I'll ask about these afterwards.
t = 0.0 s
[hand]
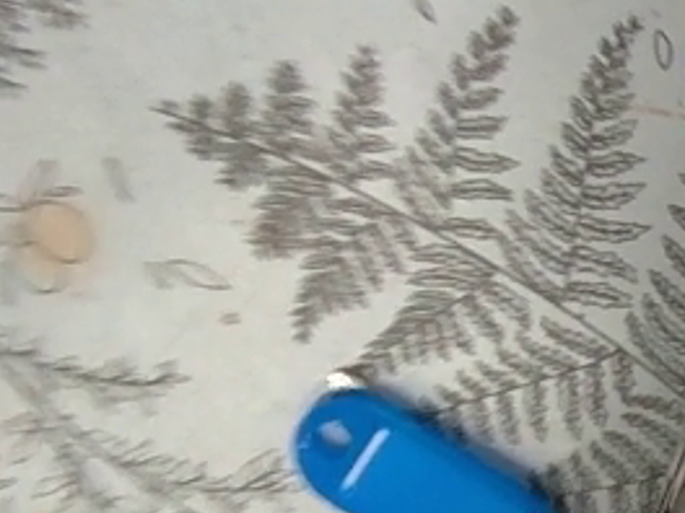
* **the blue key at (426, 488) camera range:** 184 mm
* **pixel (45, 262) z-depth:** 197 mm
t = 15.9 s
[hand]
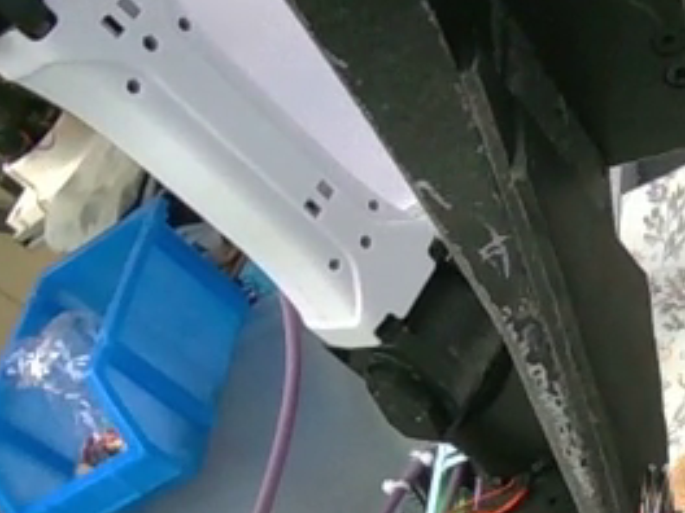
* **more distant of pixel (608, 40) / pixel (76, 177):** pixel (76, 177)
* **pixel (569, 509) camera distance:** 575 mm
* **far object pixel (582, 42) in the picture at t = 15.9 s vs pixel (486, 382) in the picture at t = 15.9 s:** pixel (486, 382) in the picture at t = 15.9 s
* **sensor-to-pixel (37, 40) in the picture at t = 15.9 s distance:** 464 mm
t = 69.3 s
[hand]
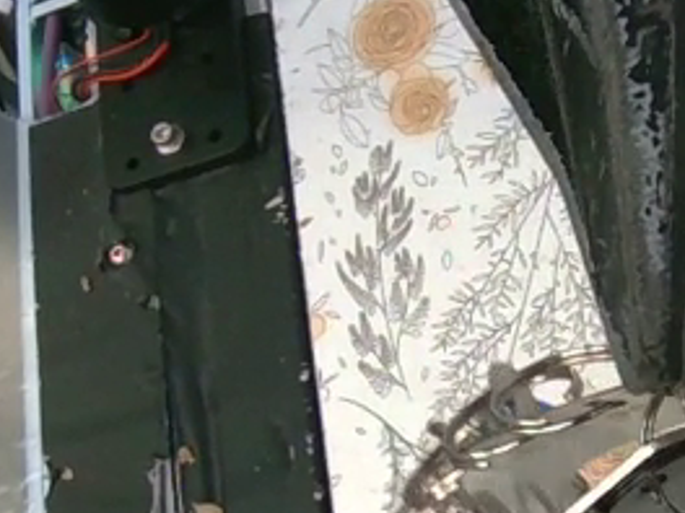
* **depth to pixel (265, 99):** 527 mm
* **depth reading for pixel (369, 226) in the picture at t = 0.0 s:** 180 mm
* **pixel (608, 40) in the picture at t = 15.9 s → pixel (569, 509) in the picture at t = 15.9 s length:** 452 mm
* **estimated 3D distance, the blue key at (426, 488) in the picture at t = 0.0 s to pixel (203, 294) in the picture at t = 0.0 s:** 47 mm
